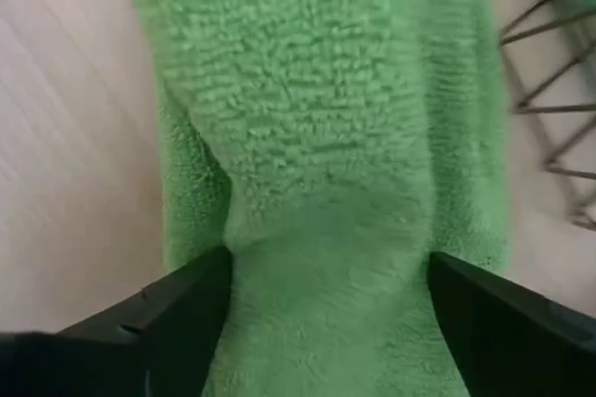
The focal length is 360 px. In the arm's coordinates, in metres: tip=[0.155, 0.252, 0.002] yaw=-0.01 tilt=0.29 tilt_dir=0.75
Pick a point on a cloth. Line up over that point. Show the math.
Cloth: at (329, 248)
Where the gripper would land: (334, 260)
Gap right in the picture: about -0.003 m
Gap up in the picture: about 0.006 m
Picture right, in the arm's axes = (cos(yaw), sin(yaw)) = (cos(-0.01), sin(-0.01)) = (1.000, -0.010)
Picture up, in the arm's axes = (-sin(yaw), cos(yaw)) = (0.010, 1.000)
Move = gap right * picture right + gap up * picture up = -0.003 * (1.000, -0.010) + 0.006 * (0.010, 1.000) = (-0.003, 0.006) m
Target = tip + move = (0.155, 0.252) + (-0.003, 0.006) = (0.152, 0.258) m
Length of the move = sqrt((-0.003)^2 + 0.006^2) = 0.007 m
Lined up before the move (within 0.02 m)? 0.007 < 0.02, so yes
